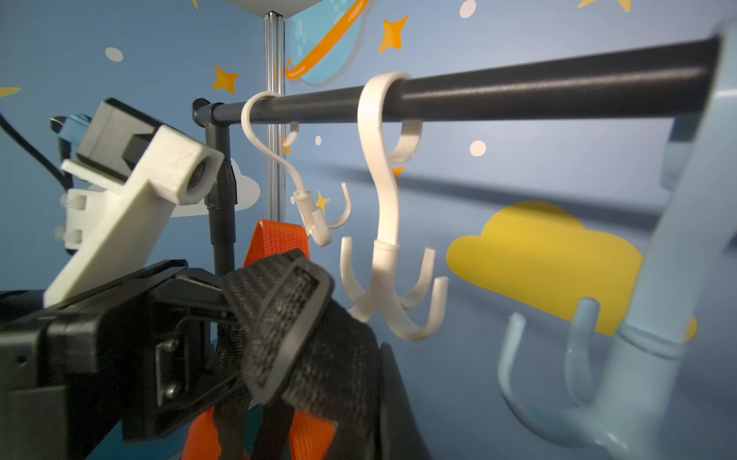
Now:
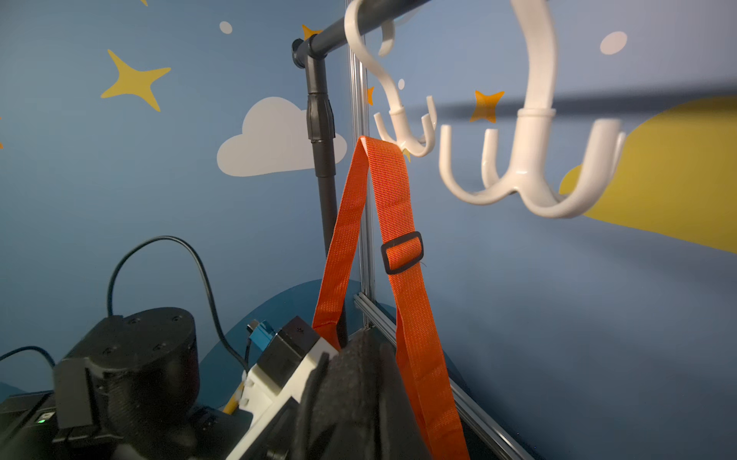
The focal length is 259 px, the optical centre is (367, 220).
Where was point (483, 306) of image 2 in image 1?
hidden
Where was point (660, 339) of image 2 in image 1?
[518, 385]
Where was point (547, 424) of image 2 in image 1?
out of view
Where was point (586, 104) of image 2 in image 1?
[462, 191]
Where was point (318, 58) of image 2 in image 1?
[220, 126]
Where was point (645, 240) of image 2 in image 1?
[504, 303]
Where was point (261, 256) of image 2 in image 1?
hidden
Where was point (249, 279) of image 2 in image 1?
hidden
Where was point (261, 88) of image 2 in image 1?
hidden
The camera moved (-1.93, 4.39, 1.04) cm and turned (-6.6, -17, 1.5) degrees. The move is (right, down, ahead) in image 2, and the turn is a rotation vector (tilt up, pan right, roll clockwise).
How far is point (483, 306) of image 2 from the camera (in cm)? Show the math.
In image 1: hidden, so can't triangulate
Depth: about 50.4 cm
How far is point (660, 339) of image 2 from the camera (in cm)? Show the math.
In image 1: (518, 385)
Lens distortion: small, but non-square pixels can throw off triangulation
Depth: about 30.4 cm
